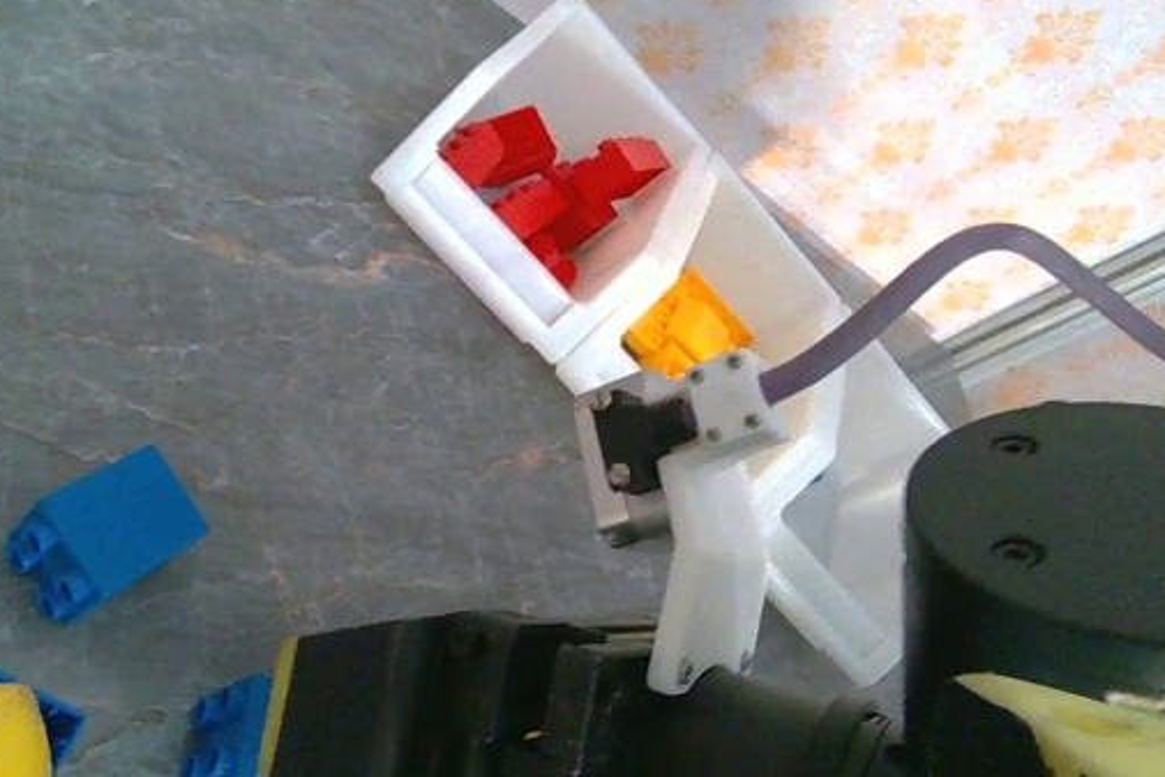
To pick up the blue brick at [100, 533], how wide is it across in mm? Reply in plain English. The width across the blue brick at [100, 533] works out to 32 millimetres.
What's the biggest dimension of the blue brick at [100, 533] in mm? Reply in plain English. Along its longest axis, the blue brick at [100, 533] measures 47 millimetres.
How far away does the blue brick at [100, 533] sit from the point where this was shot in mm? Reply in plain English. The blue brick at [100, 533] has a depth from the camera of 249 millimetres.
